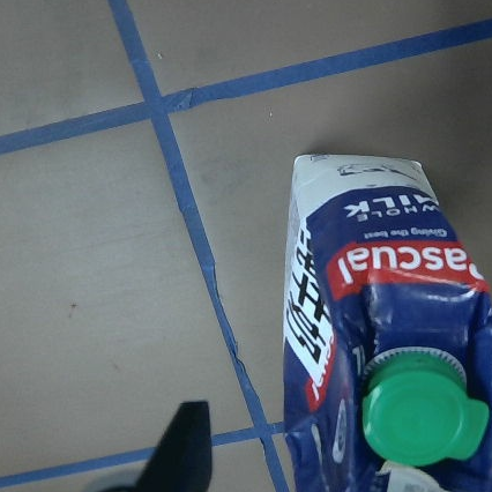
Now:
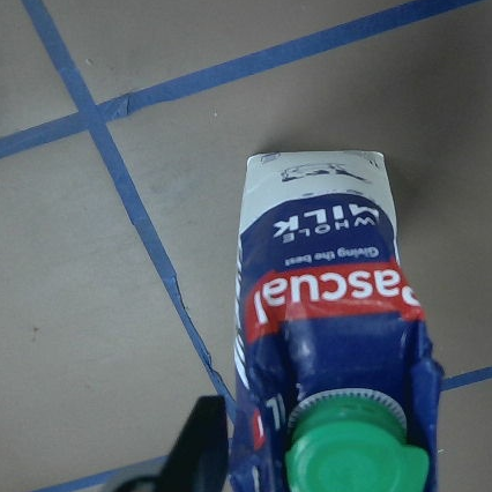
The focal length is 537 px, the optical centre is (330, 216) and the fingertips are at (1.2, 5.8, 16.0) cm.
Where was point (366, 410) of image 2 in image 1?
[435, 365]
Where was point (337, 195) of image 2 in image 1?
[400, 187]
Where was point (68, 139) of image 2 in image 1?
[131, 126]
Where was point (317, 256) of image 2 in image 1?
[392, 233]
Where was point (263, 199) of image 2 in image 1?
[326, 188]
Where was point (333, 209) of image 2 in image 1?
[399, 197]
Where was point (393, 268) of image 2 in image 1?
[460, 247]
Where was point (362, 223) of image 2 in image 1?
[429, 209]
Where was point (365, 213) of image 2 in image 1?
[429, 202]
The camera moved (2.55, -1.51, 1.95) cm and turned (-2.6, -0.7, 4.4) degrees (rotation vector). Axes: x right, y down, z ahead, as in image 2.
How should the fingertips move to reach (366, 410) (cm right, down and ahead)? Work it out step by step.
In image 1: (435, 365)
Lens distortion: small
With the camera's turn undone = (435, 365) rotated by (2.6, 0.7, -4.4) degrees = (451, 331)
Disparity in x = 451 - 366 = 85 px
Pixels from centre = 451 - 330 = 121 px
Depth = (focal length * move right - pixels from centre * move ahead) / disparity = (537 * 2.55 - 121 * 1.95) / 85 = (1369.35 - 235.95) / 85 = 1133.4 / 85 = 13.3 cm
Right of the camera = (x - centre x) * depth / focal length = (366 - 330) * 13.3 / 537 = 0.9 cm
Down from the camera = (y - centre y) * depth / focal length = (410 - 216) * 13.3 / 537 = 4.8 cm
Offset = (right, down, depth) - fingertips = (0.9, 4.8, 13.3) - (1.2, 5.8, 16.0) = (-0.3, -1.0, -2.7) cm
Is that point where the fingertips would close? maybe
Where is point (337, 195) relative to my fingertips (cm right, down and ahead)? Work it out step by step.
In image 1: (400, 187)
Lens distortion: small
With the camera's turn undone = (400, 187) rotated by (2.6, 0.7, -4.4) degrees = (404, 157)
Disparity in x = 404 - 337 = 67 px
Pixels from centre = 404 - 330 = 74 px
Depth = (focal length * move right - pixels from centre * move ahead) / disparity = (537 * 2.55 - 74 * 1.95) / 67 = (1369.35 - 144.3) / 67 = 1225.05 / 67 = 18.3 cm
Right of the camera = (x - centre x) * depth / focal length = (337 - 330) * 18.3 / 537 = 0.2 cm
Down from the camera = (y - centre y) * depth / focal length = (195 - 216) * 18.3 / 537 = -0.7 cm
Offset = (right, down, depth) - fingertips = (0.2, -0.7, 18.3) - (1.2, 5.8, 16.0) = (-1.0, -6.5, 2.3) cm
Is that point where the fingertips would close? no
